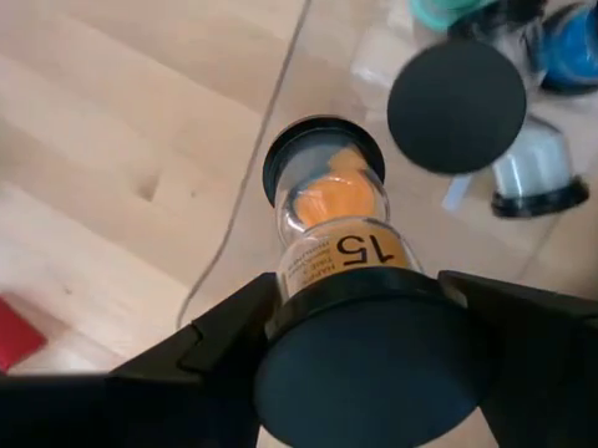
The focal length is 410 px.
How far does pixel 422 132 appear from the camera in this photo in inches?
5.53

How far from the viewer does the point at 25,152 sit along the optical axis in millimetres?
327

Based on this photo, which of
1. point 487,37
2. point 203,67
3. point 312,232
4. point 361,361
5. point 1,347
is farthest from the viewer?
point 1,347

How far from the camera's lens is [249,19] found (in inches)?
9.88

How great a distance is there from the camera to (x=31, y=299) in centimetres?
36.5

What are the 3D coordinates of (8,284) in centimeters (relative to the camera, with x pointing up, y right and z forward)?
(-5.3, -25.3, 36.9)

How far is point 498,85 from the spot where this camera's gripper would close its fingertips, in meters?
0.08

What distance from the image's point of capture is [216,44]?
0.26m

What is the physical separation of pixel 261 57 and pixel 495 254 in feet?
0.62

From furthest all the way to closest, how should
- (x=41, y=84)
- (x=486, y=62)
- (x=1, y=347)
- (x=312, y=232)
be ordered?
(x=1, y=347) > (x=41, y=84) > (x=486, y=62) > (x=312, y=232)

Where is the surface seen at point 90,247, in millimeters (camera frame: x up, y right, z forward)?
(-18, -165, 331)

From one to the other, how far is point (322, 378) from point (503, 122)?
0.11 m

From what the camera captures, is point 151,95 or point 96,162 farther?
point 96,162

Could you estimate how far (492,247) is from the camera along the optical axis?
0.781 feet

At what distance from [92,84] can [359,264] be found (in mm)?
289

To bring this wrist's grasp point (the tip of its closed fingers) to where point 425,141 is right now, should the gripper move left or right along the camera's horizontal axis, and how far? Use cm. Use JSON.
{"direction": "right", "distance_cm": 2.7}

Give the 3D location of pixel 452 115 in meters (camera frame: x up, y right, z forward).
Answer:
(0.038, 0.053, 0.136)

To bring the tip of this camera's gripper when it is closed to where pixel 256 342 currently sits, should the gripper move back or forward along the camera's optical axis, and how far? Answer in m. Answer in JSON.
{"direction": "back", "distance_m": 0.028}

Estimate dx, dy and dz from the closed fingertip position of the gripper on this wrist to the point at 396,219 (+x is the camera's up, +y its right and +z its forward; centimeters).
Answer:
(2.1, 4.4, 14.4)

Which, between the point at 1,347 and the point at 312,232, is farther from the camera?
the point at 1,347

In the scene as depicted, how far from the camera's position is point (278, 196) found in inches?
5.15

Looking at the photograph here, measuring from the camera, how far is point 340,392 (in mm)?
73

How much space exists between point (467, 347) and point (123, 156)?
28.8 centimetres

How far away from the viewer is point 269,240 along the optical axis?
283 mm

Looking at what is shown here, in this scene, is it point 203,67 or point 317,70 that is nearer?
point 317,70

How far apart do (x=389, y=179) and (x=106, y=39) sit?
0.21 m
